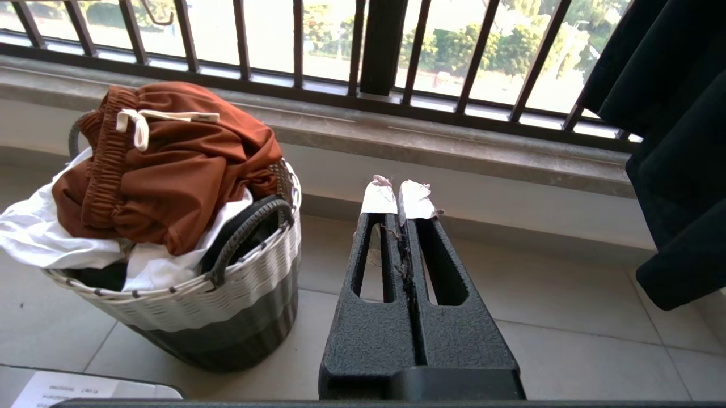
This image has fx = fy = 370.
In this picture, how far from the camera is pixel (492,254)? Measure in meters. Maybe 0.999 meters.
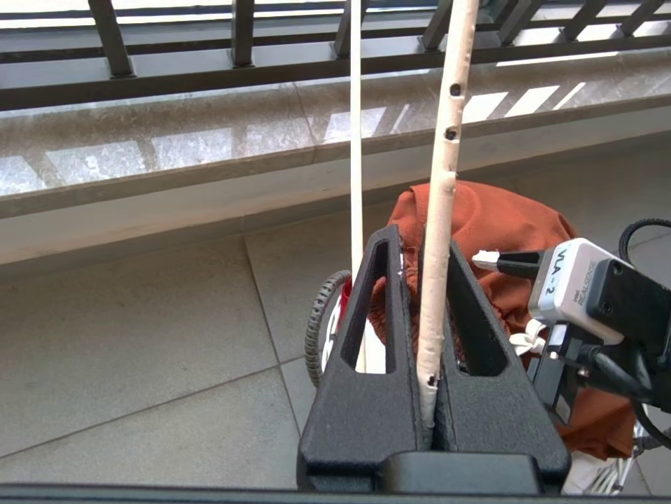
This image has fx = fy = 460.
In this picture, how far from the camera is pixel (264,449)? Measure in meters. Maybe 0.725 meters.
